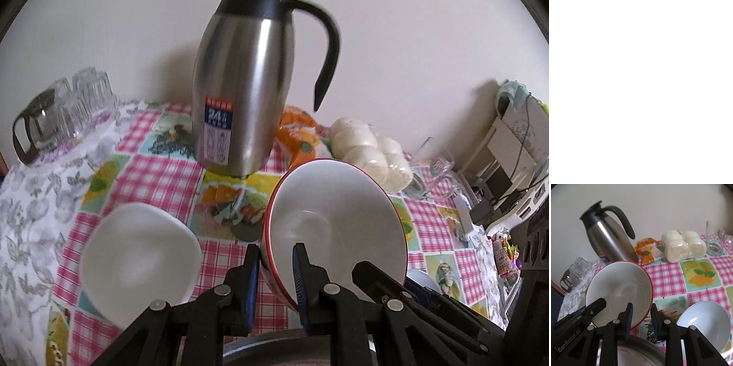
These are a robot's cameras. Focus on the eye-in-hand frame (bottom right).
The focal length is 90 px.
Is the dark tray seen at [638, 353] nearer the camera than the surface at [661, 343], or is it the reverse?
a: the surface at [661, 343]
b: the dark tray seen at [638, 353]
Answer: b
Is the pale blue bowl seen at [704, 324] nearer the camera than the surface at [672, 275], or is it the reverse?
a: the surface at [672, 275]
b: the pale blue bowl seen at [704, 324]
Answer: b
Is the snack packet seen at [648, 251] nearer the camera than the checked tablecloth seen at [667, 276], or is it the reverse?
a: the snack packet
b: the checked tablecloth
Answer: b
Is the surface at [647, 246] nearer the camera than the surface at [594, 311], or is it the reverse?
a: the surface at [647, 246]
b: the surface at [594, 311]
Answer: b
